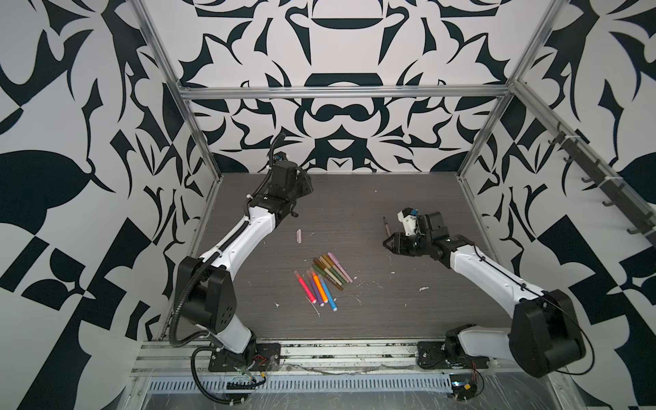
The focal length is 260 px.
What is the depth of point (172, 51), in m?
0.859
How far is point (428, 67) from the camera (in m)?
0.897
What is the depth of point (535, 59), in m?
0.848
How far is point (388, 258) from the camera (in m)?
0.958
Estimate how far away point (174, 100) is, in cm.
95.5
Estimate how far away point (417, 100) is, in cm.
99.9
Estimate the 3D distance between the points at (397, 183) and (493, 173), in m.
0.386
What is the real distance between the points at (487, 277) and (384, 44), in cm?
74.9
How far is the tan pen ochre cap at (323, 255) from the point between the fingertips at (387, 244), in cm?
23.9
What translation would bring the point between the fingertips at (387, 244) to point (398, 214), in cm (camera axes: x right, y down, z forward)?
2.9, -10.2, -3.3
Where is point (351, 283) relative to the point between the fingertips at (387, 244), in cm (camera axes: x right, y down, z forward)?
-12.0, 14.1, 2.4
